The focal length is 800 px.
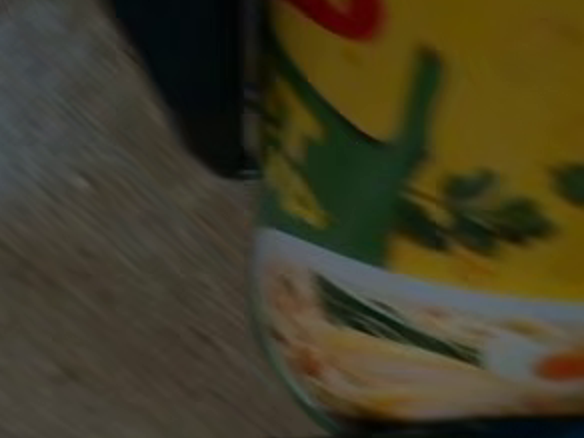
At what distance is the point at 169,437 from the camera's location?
0.192 meters

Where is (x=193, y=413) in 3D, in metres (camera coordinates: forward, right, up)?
(0.193, -0.024, -0.048)

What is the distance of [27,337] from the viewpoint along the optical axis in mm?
179

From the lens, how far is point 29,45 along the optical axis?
0.172 m

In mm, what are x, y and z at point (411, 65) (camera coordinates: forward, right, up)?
(66, 10, 12)

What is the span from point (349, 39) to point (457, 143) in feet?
0.042

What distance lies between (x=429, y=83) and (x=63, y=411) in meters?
0.145

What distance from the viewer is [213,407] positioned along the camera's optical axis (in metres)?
0.195

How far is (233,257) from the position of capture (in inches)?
7.51

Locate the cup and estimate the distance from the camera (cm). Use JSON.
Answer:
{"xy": [565, 123], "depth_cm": 6.2}

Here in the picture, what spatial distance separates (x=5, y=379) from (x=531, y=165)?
0.480 feet

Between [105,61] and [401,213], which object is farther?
[105,61]

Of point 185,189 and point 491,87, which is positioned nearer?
point 491,87

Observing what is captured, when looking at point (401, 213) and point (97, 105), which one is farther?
point (97, 105)

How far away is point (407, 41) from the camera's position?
2.56 inches

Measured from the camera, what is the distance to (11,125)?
0.172 meters

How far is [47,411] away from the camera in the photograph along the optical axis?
182mm

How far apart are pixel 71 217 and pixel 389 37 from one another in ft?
0.419
